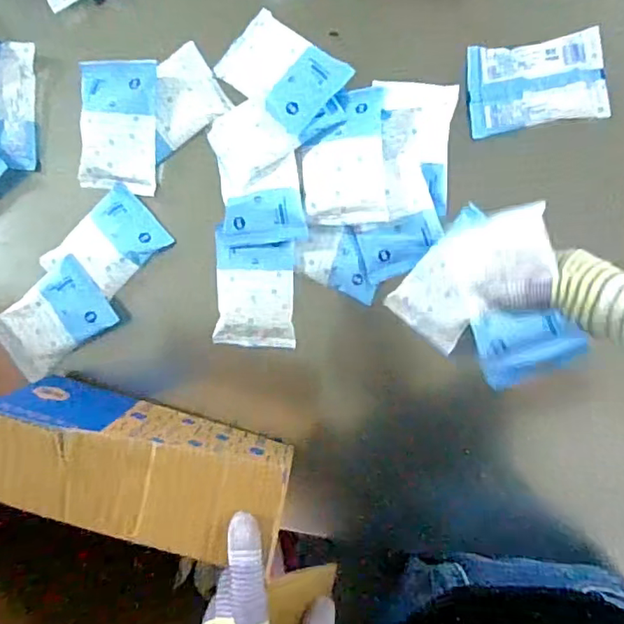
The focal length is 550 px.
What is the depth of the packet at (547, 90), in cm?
54.3
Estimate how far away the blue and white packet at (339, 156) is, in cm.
53.6
